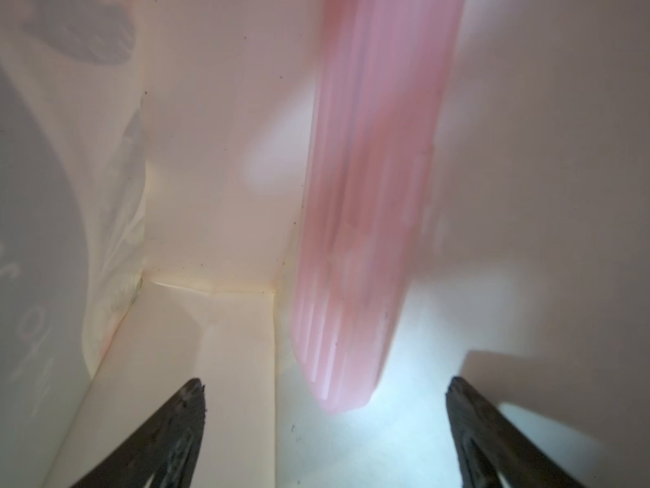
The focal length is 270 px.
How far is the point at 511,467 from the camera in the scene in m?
0.065

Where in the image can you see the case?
[367,212]

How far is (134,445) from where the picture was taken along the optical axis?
0.068 metres

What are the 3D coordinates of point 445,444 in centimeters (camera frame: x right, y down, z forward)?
(4.3, 6.7, 10.0)

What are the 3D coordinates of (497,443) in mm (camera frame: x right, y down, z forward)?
(43, 47, 70)

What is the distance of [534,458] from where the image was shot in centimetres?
6.4

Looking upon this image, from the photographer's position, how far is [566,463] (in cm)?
7.0

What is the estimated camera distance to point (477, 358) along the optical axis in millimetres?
92

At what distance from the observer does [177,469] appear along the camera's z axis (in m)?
0.082

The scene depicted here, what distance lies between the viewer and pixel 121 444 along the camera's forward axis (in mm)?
69

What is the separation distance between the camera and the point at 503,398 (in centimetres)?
8.4
